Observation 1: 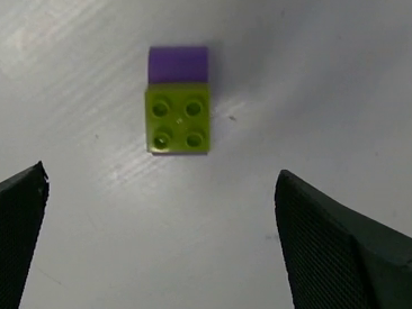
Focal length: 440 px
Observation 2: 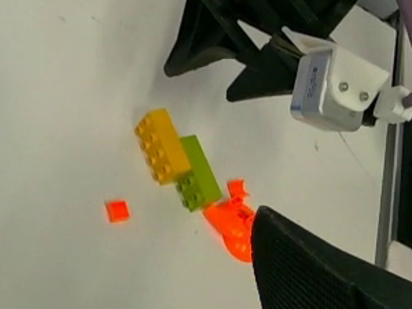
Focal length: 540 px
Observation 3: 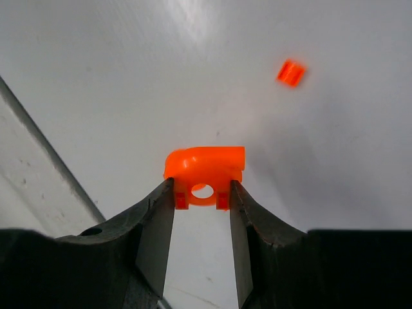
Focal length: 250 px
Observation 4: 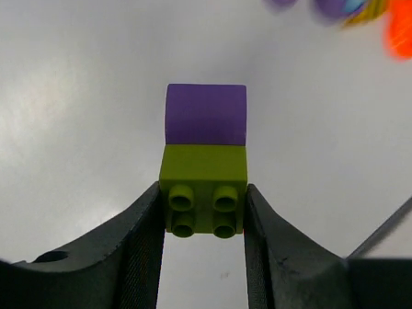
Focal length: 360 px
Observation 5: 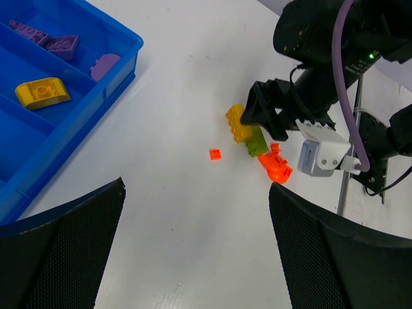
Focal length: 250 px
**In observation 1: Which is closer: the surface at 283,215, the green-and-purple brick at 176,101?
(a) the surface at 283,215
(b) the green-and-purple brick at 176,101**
(a) the surface at 283,215

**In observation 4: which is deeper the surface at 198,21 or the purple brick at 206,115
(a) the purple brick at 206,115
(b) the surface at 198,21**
(b) the surface at 198,21

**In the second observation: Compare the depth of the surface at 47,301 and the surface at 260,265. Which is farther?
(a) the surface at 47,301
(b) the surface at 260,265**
(a) the surface at 47,301

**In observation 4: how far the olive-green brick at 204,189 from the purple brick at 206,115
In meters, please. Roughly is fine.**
0.03 m

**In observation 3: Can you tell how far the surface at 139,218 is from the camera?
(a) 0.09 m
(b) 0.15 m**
(a) 0.09 m

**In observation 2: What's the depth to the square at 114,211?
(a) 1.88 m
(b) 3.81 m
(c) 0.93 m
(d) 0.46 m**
(d) 0.46 m

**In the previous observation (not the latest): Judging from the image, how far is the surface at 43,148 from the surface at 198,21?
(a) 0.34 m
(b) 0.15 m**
(b) 0.15 m

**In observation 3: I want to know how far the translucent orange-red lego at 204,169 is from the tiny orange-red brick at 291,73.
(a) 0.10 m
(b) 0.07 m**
(a) 0.10 m

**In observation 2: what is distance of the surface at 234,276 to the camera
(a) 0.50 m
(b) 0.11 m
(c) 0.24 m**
(a) 0.50 m

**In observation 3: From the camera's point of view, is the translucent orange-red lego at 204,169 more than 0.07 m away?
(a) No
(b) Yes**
(b) Yes

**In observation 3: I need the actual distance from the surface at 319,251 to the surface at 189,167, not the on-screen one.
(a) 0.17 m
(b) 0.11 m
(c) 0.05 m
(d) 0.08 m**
(b) 0.11 m

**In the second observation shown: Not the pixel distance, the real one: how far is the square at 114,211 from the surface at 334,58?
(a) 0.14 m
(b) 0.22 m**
(b) 0.22 m

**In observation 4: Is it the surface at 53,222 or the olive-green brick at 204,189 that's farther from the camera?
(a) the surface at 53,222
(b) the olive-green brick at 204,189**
(a) the surface at 53,222

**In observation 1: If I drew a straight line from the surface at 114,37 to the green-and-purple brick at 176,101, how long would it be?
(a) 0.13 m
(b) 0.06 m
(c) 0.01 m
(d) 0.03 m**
(b) 0.06 m

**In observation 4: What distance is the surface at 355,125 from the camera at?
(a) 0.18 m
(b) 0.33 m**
(b) 0.33 m

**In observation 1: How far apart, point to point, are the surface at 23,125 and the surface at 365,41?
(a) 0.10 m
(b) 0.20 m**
(b) 0.20 m

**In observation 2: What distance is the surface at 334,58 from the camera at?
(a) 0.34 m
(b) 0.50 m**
(a) 0.34 m

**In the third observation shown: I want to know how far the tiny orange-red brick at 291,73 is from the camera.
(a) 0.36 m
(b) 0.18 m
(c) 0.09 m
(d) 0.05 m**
(b) 0.18 m

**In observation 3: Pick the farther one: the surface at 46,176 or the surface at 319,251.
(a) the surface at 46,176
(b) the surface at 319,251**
(a) the surface at 46,176

